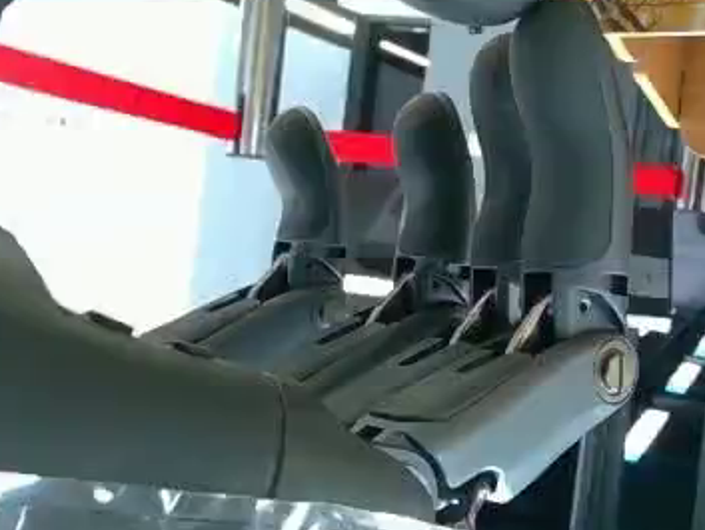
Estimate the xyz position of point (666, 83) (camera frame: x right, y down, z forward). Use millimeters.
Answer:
(83, -49, 218)

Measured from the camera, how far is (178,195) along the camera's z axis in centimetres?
339.9

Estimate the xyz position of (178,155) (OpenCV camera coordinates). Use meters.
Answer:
(-0.621, -0.414, 3.404)

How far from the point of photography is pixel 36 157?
343.1 cm

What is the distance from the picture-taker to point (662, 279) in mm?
1057

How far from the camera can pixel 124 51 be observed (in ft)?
11.103

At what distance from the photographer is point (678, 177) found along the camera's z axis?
1290mm

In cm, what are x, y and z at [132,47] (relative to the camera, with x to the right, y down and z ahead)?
(-78.6, -80.9, 338.1)

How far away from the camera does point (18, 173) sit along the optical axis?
3421 millimetres

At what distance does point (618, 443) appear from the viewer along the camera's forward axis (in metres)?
3.521

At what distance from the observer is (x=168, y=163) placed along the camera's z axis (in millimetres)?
3405

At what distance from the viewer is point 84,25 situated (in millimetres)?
3404
